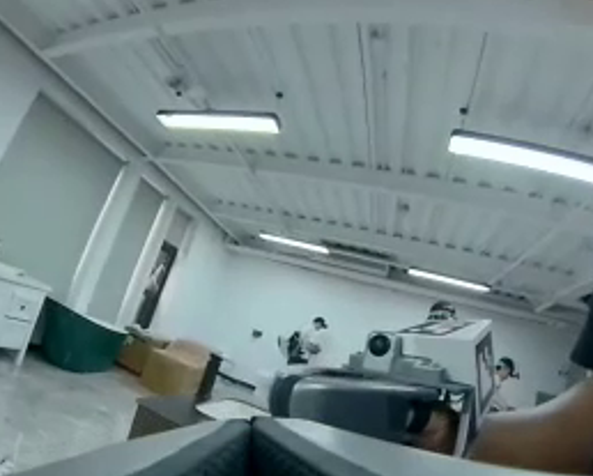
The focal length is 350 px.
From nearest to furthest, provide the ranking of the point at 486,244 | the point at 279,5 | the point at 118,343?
the point at 279,5 → the point at 118,343 → the point at 486,244

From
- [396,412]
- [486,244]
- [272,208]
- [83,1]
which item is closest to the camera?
[396,412]

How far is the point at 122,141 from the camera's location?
13.087 feet

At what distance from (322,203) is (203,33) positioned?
2.82 metres

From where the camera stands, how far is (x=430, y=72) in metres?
2.16

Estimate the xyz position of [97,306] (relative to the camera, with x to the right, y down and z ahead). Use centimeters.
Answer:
(-269.7, 93.6, 417.8)

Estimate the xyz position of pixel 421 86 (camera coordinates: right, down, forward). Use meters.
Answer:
(0.884, -1.053, 2.293)

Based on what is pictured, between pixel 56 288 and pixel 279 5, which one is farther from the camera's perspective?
pixel 56 288

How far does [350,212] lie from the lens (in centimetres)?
473.4

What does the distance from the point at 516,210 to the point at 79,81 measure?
4.46 m

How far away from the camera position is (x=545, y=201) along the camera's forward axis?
3.03m

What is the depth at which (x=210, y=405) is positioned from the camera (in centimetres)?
125.4

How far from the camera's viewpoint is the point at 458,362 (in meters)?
0.21

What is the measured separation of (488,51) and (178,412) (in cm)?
244.0

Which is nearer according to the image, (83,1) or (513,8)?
(513,8)

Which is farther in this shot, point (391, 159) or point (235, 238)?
point (235, 238)

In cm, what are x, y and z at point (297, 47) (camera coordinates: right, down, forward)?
(3.2, -133.0, 226.7)

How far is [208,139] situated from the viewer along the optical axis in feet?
12.73

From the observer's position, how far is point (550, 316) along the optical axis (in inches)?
190.78

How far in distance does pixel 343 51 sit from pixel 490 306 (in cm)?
469.8

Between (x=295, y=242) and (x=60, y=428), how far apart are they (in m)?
3.95

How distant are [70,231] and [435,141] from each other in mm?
3933

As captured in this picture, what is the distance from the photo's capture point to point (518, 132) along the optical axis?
2385mm
